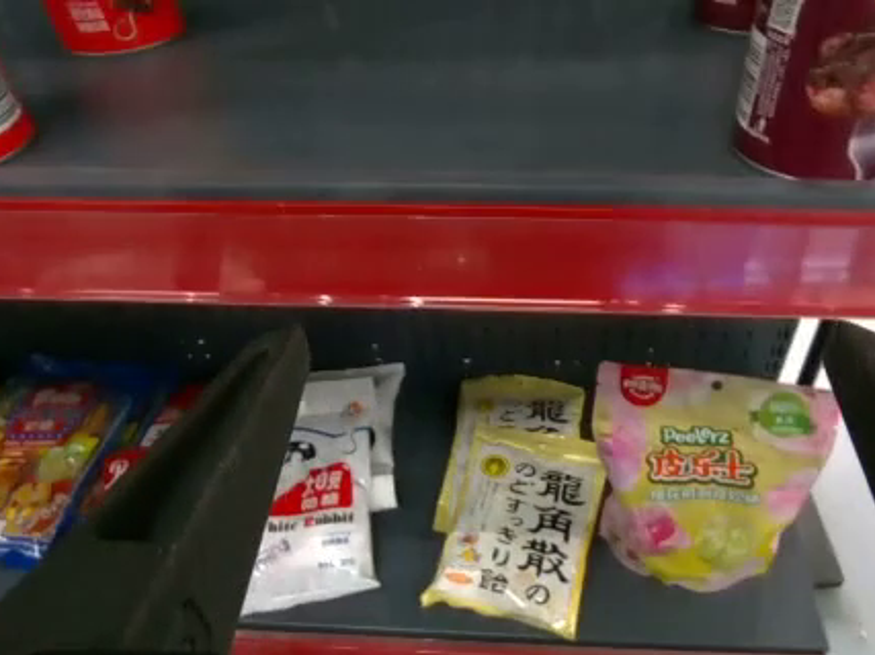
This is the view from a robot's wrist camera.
Let's figure out how wide the yellow bag at column 511, row 570 is. Roughly is fine.
5 inches
How far from the camera would you say the yellow bag at column 511, row 570 is? Roughly is fine.
Estimated at 23 inches.
